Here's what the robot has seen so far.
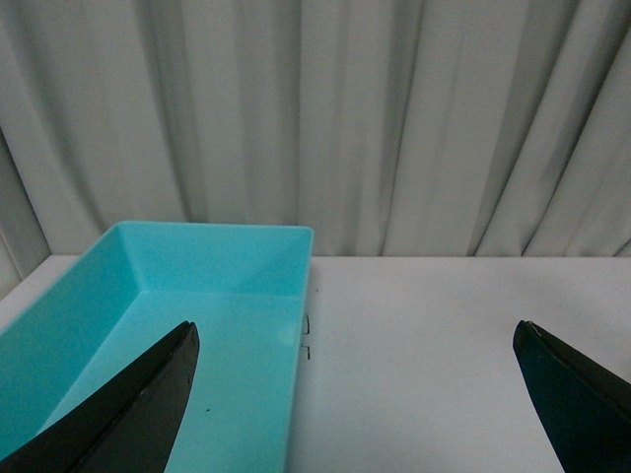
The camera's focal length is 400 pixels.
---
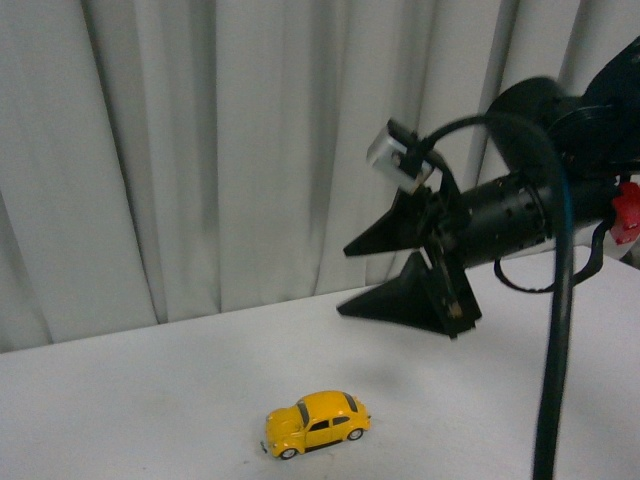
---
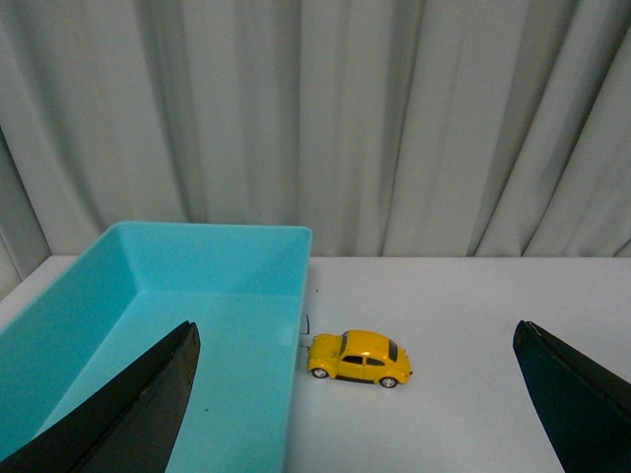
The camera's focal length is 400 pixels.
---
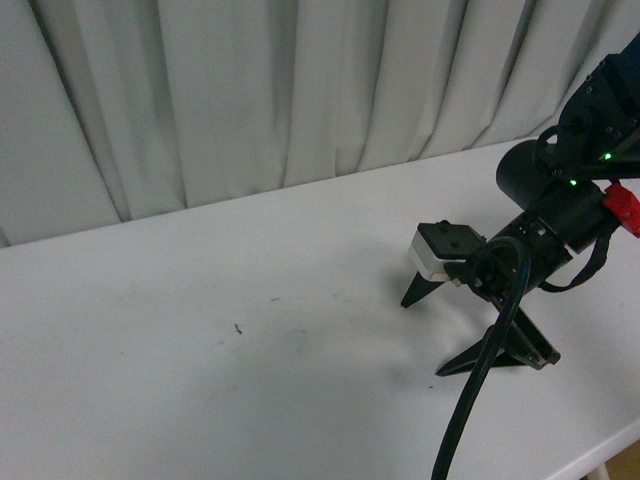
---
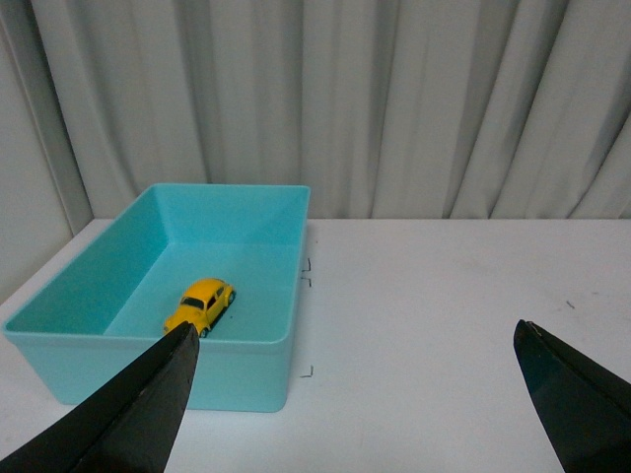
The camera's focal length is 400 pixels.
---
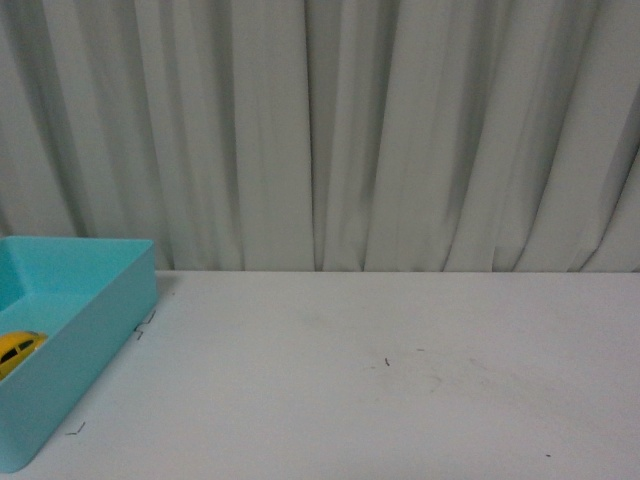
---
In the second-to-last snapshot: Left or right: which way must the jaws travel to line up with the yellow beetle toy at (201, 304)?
Left.
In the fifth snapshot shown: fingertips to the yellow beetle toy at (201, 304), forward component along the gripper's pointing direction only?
25.5 cm.
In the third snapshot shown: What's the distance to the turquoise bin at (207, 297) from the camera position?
51.2 cm.
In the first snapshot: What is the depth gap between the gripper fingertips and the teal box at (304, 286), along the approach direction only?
23.9 cm.
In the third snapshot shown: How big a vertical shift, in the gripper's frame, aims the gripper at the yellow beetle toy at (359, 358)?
Down 22.4 cm.
